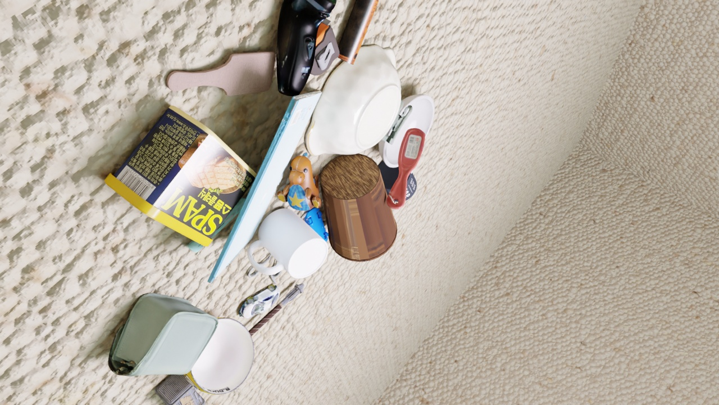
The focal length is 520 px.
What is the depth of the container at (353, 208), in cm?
91.5
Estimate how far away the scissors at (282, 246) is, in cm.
89.9
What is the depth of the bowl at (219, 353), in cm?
82.6
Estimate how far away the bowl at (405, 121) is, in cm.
97.1
